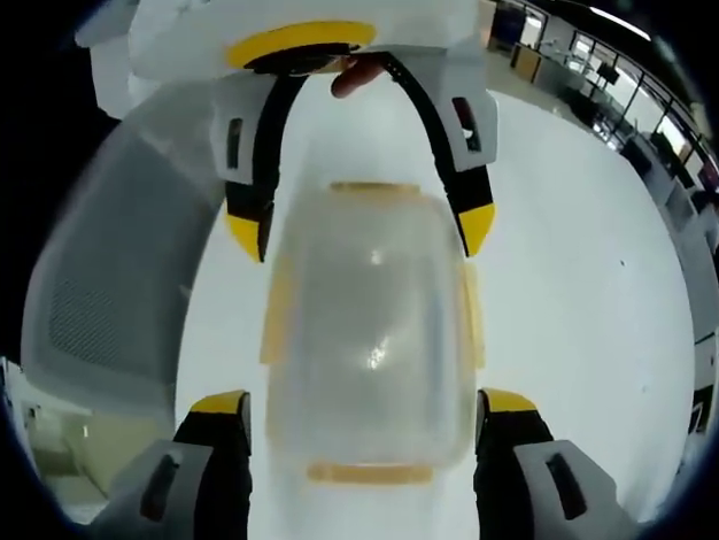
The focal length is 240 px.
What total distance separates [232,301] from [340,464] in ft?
0.561

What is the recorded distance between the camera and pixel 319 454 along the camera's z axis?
0.148 metres

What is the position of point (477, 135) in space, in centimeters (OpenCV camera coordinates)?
(4.6, -5.3, 7.6)

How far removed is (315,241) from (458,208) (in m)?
0.153

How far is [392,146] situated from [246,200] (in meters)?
0.243

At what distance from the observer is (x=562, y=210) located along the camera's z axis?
0.809 feet

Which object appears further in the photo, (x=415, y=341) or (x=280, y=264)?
(x=280, y=264)

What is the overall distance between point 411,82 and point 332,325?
175 millimetres

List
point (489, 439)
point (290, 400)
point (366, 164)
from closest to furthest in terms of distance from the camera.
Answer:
point (489, 439)
point (290, 400)
point (366, 164)

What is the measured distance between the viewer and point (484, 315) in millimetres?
192

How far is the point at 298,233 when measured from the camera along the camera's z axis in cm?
23.2

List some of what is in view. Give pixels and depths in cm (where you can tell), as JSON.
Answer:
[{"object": "container", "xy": [370, 329], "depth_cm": 19.2}, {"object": "chair", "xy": [103, 306]}]

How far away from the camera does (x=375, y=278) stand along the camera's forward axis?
210 mm

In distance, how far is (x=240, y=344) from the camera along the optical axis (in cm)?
18.7

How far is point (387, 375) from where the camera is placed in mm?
175

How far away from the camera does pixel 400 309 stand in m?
0.197

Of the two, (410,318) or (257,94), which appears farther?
(410,318)

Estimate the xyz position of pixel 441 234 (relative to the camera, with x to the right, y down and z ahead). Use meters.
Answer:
(0.080, -0.035, 0.227)
